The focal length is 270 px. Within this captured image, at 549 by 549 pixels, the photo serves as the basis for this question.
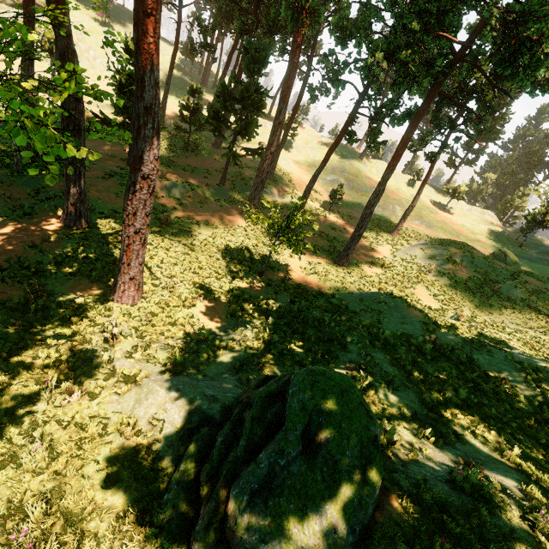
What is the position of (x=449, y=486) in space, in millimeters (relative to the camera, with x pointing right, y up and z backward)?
(3505, -4242, -5484)

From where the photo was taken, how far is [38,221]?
14.2m

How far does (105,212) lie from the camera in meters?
16.8

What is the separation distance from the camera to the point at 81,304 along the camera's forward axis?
34.3ft

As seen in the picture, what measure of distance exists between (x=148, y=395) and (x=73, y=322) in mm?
4863

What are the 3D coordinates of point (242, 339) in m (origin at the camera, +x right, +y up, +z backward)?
(-1.18, -2.39, -10.11)

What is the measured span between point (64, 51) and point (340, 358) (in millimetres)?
16114

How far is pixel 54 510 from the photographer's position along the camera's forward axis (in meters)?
4.69

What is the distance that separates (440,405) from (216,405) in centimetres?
680

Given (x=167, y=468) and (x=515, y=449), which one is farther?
(x=515, y=449)

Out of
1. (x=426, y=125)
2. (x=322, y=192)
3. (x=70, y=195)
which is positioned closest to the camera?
(x=70, y=195)

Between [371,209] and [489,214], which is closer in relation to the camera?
[371,209]

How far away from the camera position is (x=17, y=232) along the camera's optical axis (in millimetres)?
13109

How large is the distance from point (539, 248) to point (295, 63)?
44.7 m

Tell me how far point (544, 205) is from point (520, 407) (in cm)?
4314

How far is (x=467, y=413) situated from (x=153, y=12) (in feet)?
46.2

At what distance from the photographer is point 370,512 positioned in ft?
14.7

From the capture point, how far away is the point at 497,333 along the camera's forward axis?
15203 millimetres

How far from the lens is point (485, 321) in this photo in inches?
692

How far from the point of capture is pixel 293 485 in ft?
14.7

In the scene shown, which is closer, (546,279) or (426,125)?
(546,279)

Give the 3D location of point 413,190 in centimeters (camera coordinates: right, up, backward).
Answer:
(2536, 1522, -4994)

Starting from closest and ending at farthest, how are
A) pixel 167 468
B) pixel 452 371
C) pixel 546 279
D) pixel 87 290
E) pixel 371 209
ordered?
pixel 167 468 → pixel 452 371 → pixel 87 290 → pixel 371 209 → pixel 546 279
